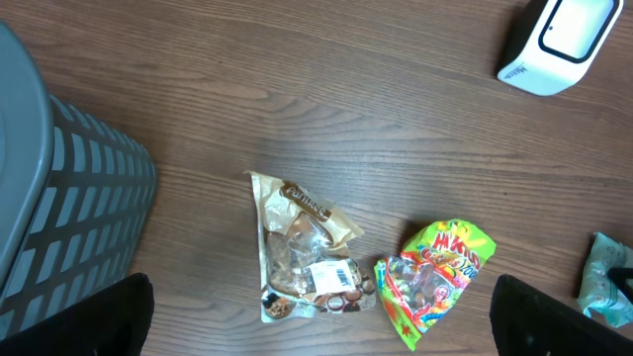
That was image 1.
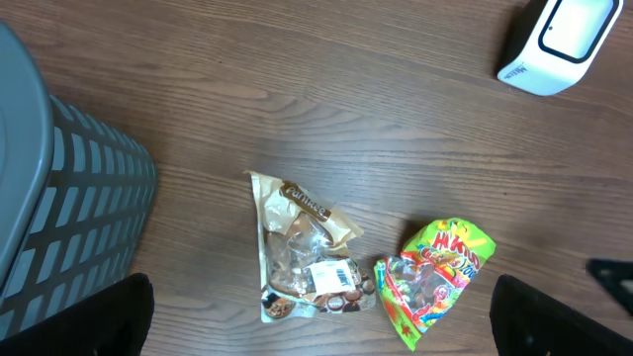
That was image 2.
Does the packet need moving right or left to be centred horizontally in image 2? Left
